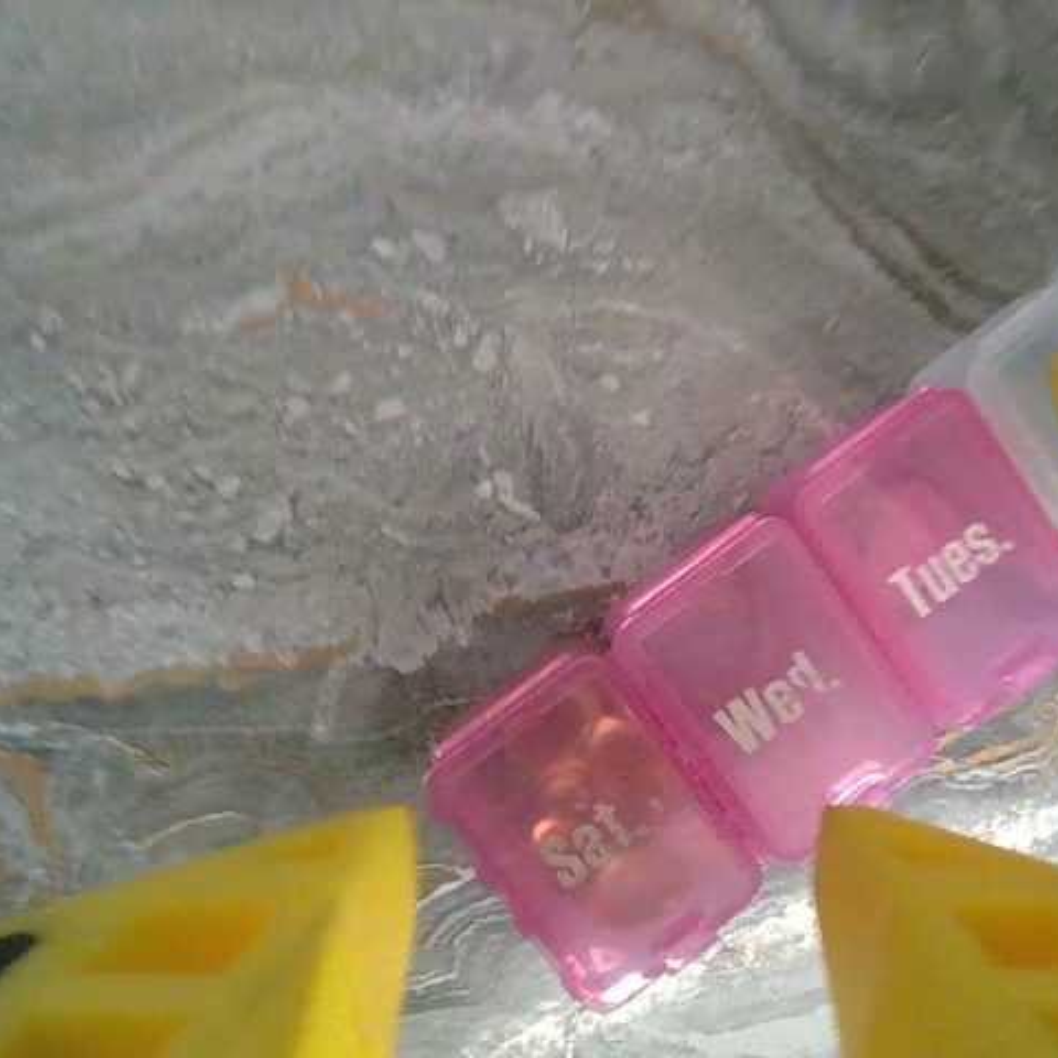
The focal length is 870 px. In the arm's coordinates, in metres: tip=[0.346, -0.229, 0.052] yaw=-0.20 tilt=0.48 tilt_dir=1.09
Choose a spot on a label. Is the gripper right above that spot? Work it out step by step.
Label: at (933, 583)
Spot straight below the gripper: (600, 819)
Offset right in the picture ~ 0.042 m
Offset up in the picture ~ 0.028 m
Picture right, in the arm's axes = (cos(yaw), sin(yaw)) = (cos(-0.20), sin(-0.20)) = (0.980, -0.199)
Picture up, in the arm's axes = (-sin(yaw), cos(yaw)) = (0.199, 0.980)
Move = offset right * picture right + offset up * picture up = 0.042 * (0.980, -0.199) + 0.028 * (0.199, 0.980) = (0.047, 0.019) m
New position = tip + move = (0.346, -0.229) + (0.047, 0.019) = (0.393, -0.210) m
Distance to move = sqrt(0.047**2 + 0.019**2) = 0.051 m
Lined up (within 0.02 m)? 0.051 >= 0.02, so no
